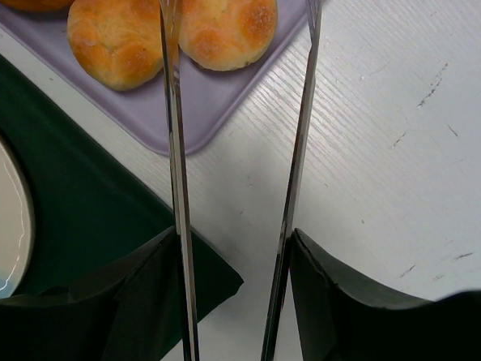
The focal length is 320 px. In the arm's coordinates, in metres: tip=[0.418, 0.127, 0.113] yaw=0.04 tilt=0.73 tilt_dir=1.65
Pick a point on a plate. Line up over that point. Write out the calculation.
Plate: at (10, 237)
Spot straight below the gripper: (244, 200)
Error right in the picture ≈ -0.181 m
Error up in the picture ≈ -0.028 m
Picture right, in the arm's axes = (cos(yaw), sin(yaw)) = (cos(0.04), sin(0.04)) = (0.999, 0.040)
Picture up, in the arm's axes = (-sin(yaw), cos(yaw)) = (-0.040, 0.999)
Move = error right × picture right + error up × picture up = -0.181 × (0.999, 0.040) + (-0.028) × (-0.040, 0.999) = (-0.180, -0.035) m
Target = tip + move = (0.418, 0.127) + (-0.180, -0.035) = (0.238, 0.092) m
Distance to move = √((-0.180)² + (-0.035)²) = 0.183 m
Lined up before the move (within 0.02 m)? 0.183 ≥ 0.02, so no
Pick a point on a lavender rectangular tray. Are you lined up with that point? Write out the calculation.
Lavender rectangular tray: at (210, 95)
Spot straight below the gripper: (244, 200)
Error right in the picture ≈ -0.024 m
Error up in the picture ≈ 0.078 m
Picture right, in the arm's axes = (cos(yaw), sin(yaw)) = (cos(0.04), sin(0.04)) = (0.999, 0.040)
Picture up, in the arm's axes = (-sin(yaw), cos(yaw)) = (-0.040, 0.999)
Move = error right × picture right + error up × picture up = -0.024 × (0.999, 0.040) + 0.078 × (-0.040, 0.999) = (-0.027, 0.077) m
Target = tip + move = (0.418, 0.127) + (-0.027, 0.077) = (0.391, 0.204) m
Distance to move = √((-0.027)² + 0.077²) = 0.082 m
Lined up (within 0.02 m)? 0.082 ≥ 0.02, so no
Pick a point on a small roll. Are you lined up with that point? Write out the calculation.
Small roll: at (227, 34)
Spot straight below the gripper: (244, 200)
Error right in the picture ≈ -0.009 m
Error up in the picture ≈ 0.107 m
Picture right, in the arm's axes = (cos(yaw), sin(yaw)) = (cos(0.04), sin(0.04)) = (0.999, 0.040)
Picture up, in the arm's axes = (-sin(yaw), cos(yaw)) = (-0.040, 0.999)
Move = error right × picture right + error up × picture up = -0.009 × (0.999, 0.040) + 0.107 × (-0.040, 0.999) = (-0.013, 0.107) m
Target = tip + move = (0.418, 0.127) + (-0.013, 0.107) = (0.405, 0.234) m
Distance to move = √((-0.013)² + 0.107²) = 0.108 m
Lined up (within 0.02 m)? 0.108 ≥ 0.02, so no
